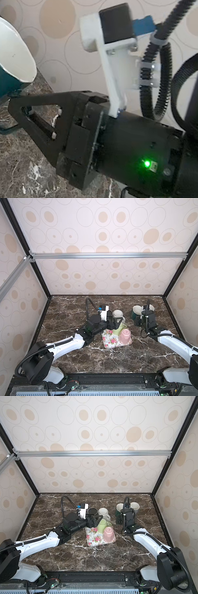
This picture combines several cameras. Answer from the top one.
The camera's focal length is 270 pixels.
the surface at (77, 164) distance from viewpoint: 9.1 inches
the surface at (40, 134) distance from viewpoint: 10.6 inches
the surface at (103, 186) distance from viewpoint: 23.8 inches
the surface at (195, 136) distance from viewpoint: 9.0 inches
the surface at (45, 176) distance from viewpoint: 18.9 inches
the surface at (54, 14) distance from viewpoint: 27.5 inches
